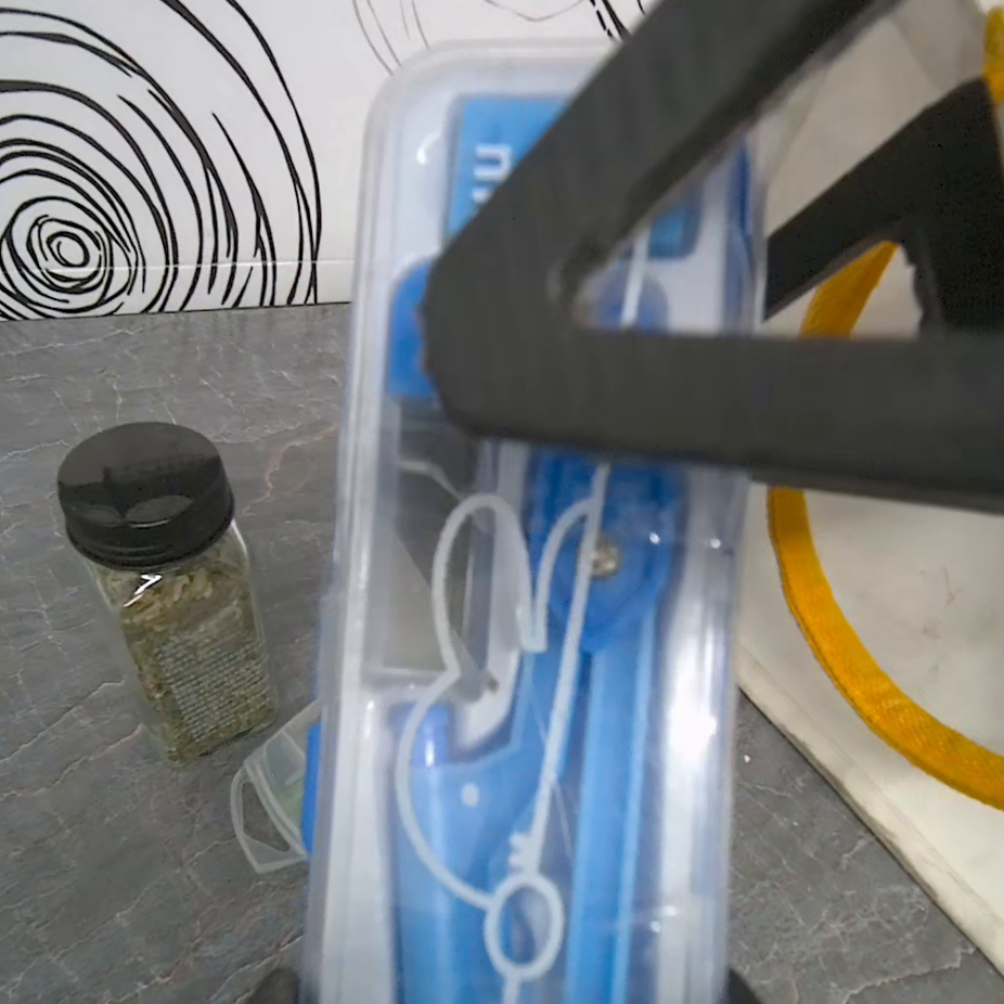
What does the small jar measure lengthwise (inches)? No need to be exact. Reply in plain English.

I'd guess 4 in.

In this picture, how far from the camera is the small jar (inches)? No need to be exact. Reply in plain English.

Close to 8 in.

